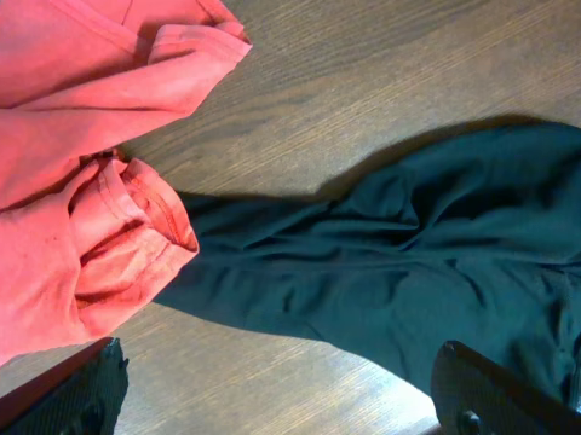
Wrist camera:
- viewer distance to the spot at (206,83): 28.5 centimetres
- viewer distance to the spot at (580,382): 33.1 centimetres
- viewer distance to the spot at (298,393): 33.7 centimetres
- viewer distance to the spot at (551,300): 33.3 centimetres
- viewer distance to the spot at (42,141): 24.5 centimetres
